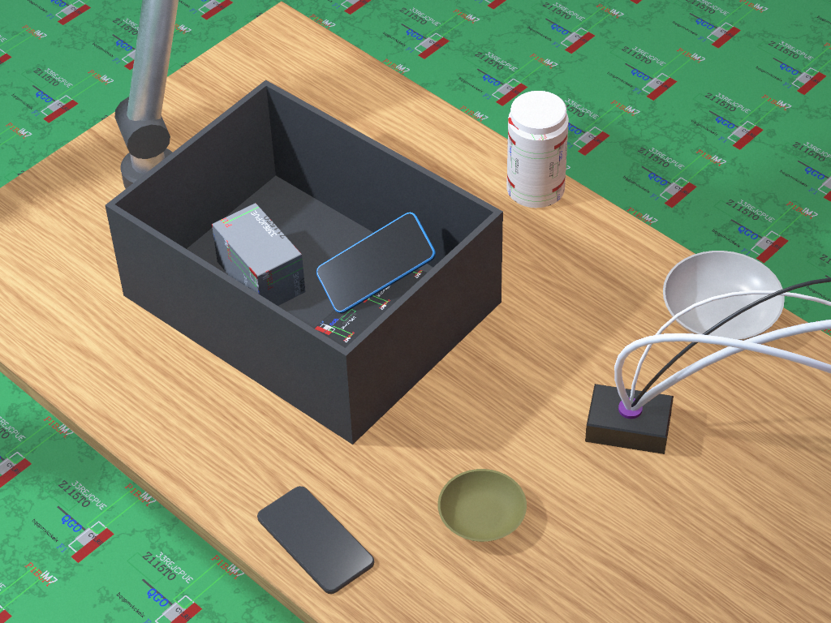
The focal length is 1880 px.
**I need the actual distance from the jar at (537, 149) to the point at (300, 136), not the on-screen one. Use m. Leave out the unit.**
0.32

**Calculate the distance from the box at (259, 255) to the bowl at (482, 504). Use m. Leave out the unit.**
0.45

**how far is the point at (364, 298) from the point at (345, 316) in real life
Use m. Leave out the unit.**
0.03

**Please report the distance between the lens and the bowl at (482, 504). Use m. Leave out the unit.**
2.24

**How far is the jar at (537, 149) from where the picture was taken (m)? Leave out the unit.**
2.49

**Tell me how far into the scene the point at (735, 263) sits, measured from the camera. Use m. Leave out the unit.**
2.47

